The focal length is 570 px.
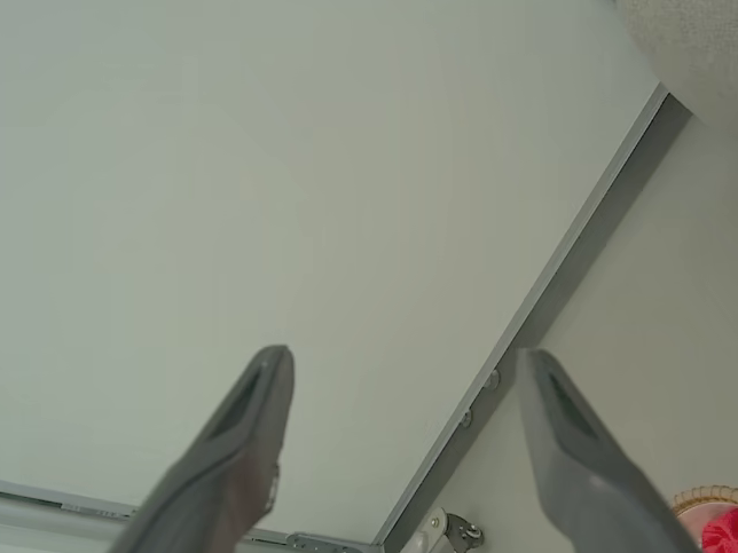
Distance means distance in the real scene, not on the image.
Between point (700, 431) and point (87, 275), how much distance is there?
74.1 cm

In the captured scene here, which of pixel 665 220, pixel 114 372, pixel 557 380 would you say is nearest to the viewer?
pixel 557 380

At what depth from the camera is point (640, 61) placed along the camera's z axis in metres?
0.677

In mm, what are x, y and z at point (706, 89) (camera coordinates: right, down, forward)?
(212, -117, 353)

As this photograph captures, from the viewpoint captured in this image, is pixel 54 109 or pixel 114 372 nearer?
pixel 54 109

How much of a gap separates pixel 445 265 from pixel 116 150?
0.431m

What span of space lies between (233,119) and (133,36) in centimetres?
12.9

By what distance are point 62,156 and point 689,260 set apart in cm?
73.8

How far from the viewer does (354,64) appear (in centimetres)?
65.5

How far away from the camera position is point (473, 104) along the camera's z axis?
2.250ft

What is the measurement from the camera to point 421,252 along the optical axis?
766 millimetres

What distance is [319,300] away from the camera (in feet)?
2.570

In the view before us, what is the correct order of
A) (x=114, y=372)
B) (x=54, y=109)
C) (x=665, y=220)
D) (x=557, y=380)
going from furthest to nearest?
(x=114, y=372) > (x=665, y=220) > (x=54, y=109) > (x=557, y=380)

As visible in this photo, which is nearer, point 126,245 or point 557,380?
point 557,380

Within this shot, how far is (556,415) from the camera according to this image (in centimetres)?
8.8

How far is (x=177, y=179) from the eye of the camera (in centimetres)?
69.0

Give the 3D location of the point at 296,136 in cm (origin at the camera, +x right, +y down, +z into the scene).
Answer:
(-8.5, -16.4, 68.3)

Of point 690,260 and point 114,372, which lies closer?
point 690,260

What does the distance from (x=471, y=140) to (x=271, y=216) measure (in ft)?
0.877

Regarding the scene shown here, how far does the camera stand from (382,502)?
978 mm

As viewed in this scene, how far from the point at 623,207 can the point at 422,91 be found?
0.345 metres

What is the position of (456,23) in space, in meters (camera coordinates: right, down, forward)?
(0.098, -0.282, 0.645)

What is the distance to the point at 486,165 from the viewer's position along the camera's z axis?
719mm
